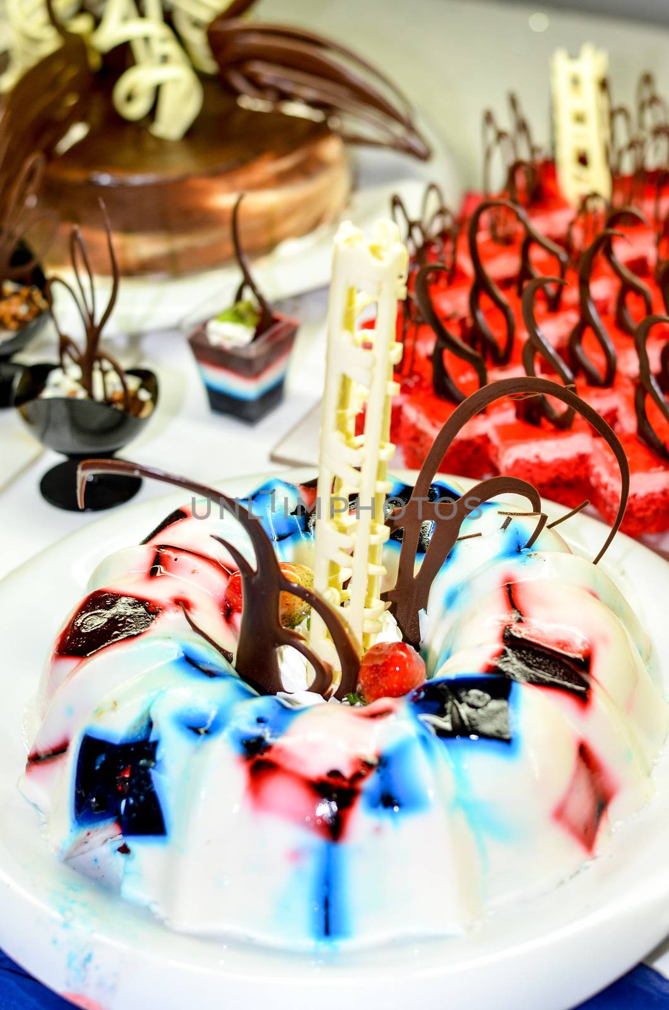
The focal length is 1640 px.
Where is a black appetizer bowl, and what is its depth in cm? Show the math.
Pixel: (80, 437)
Endpoints: (33, 365), (122, 502)
Apparent size = √((122 - 33)² + (502 - 365)²) = 163 px
Real size ≈ 8.4 cm
Distance from the camera = focal length · real size / apparent size = 1640 · 8.4 / 163 = 84.5 cm
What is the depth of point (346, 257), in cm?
59.6
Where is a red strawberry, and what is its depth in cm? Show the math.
Pixel: (390, 671)
Endpoints: (358, 685), (421, 658)
Apparent size = √((421 - 358)² + (685 - 658)²) = 69 px
Real size ≈ 2.7 cm
Distance from the camera = focal length · real size / apparent size = 1640 · 2.7 / 69 = 64.2 cm
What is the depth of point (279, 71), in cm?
111.9
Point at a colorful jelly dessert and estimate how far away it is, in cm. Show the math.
Pixel: (243, 348)
Endpoints: (240, 197), (243, 419)
Apparent size = √((243 - 240)² + (419 - 197)²) = 222 px
Real size ≈ 12.4 cm
Distance from the camera = focal length · real size / apparent size = 1640 · 12.4 / 222 = 91.6 cm
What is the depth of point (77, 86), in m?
1.05
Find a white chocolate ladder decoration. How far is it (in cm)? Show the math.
Pixel: (337, 432)
Endpoints: (337, 670), (382, 221)
Apparent size = √((382 - 337)² + (670 - 221)²) = 451 px
Real size ≈ 17.2 cm
Distance from the camera = focal length · real size / apparent size = 1640 · 17.2 / 451 = 62.5 cm
